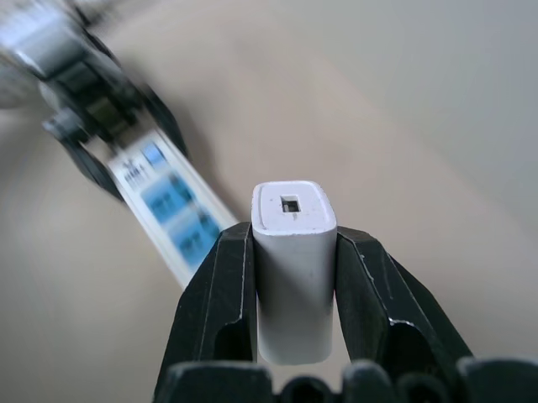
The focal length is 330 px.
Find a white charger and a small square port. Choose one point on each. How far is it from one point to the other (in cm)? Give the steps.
White charger: at (294, 259), depth ≈ 8.4 cm
Small square port: at (291, 204), depth ≈ 9.6 cm
Difference in the image plane ≈ 1.4 cm
Depth difference = 9.6 − 8.4 = 1.2 cm
Straight-line distance = √(difference in the image plane² + depth difference²) = √(1.4² + 1.2²) = 1.8 cm
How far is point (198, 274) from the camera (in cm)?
6.9
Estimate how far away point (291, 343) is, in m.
0.09
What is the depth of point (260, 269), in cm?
8.6
